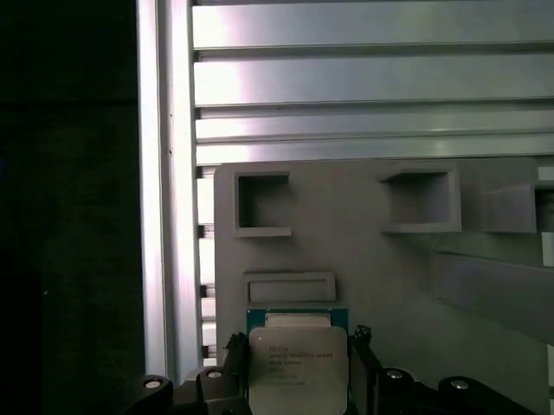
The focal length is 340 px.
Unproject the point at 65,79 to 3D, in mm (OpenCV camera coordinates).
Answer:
(-654, -414, 1054)

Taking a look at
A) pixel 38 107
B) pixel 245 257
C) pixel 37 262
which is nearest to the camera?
pixel 245 257

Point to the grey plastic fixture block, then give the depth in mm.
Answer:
(389, 277), 224 mm

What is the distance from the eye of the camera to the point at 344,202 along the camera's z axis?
22.5cm

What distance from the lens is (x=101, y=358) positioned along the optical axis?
1.03 meters

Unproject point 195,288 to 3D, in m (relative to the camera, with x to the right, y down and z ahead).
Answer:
(-0.054, 0.051, 0.228)

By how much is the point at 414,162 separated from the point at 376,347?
0.12 metres

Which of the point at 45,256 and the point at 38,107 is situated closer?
the point at 38,107

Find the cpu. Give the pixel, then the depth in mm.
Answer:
(297, 367), 146 mm

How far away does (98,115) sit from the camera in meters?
1.05

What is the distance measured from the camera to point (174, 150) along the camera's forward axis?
0.759ft

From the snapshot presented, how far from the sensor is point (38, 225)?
1043 mm

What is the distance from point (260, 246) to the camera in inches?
8.82

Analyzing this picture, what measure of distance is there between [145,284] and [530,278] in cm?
21.1

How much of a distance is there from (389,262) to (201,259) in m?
0.12

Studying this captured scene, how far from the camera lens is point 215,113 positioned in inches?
9.25

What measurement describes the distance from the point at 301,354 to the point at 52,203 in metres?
1.14

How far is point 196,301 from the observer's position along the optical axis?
228 mm
